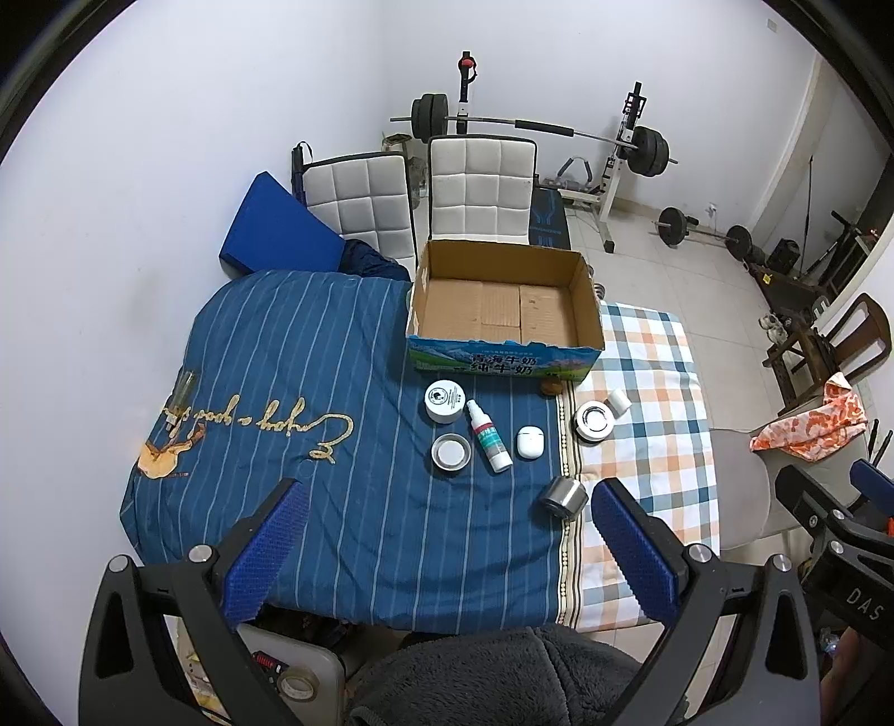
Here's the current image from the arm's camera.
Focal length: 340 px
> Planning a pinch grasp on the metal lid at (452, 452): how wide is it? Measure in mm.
65 mm
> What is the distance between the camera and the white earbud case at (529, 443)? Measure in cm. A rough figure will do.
55 cm
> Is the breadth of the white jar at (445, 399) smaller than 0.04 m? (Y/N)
N
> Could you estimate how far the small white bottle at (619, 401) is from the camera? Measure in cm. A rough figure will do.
57 cm
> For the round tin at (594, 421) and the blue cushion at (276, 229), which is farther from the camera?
the blue cushion
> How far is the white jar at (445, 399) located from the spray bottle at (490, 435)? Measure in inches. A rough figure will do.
4 in
